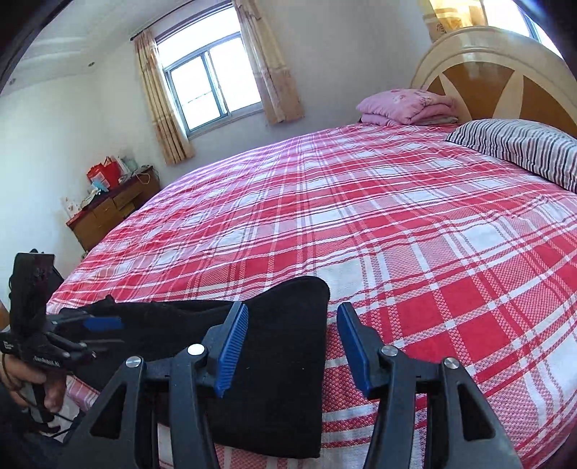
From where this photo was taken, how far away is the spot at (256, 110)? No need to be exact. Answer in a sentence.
Seen from the camera, the spot at (256, 110) lies at a depth of 198 cm.
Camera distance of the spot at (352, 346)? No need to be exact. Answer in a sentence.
The distance from the camera to the spot at (352, 346) is 8 cm.
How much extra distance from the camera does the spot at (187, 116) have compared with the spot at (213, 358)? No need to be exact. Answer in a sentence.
Subtracting the depth of the spot at (213, 358) from that of the spot at (187, 116) gives 199 cm.
